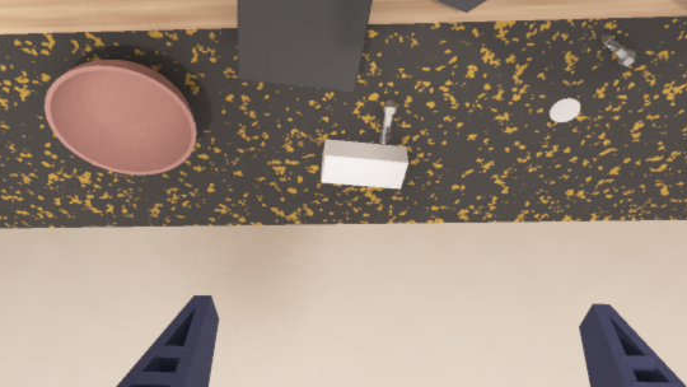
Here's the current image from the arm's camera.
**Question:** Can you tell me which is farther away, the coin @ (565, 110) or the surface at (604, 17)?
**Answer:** My answer is the coin @ (565, 110).

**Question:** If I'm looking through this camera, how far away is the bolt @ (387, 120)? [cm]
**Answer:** 38.7 centimetres.

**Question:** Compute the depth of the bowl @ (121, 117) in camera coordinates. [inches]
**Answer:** 15.3 inches.

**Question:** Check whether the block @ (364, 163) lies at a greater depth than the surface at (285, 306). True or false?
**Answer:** false

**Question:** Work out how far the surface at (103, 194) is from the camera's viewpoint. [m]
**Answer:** 0.450 metres or so.

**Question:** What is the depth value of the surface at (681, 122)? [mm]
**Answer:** Approximately 401 millimetres.

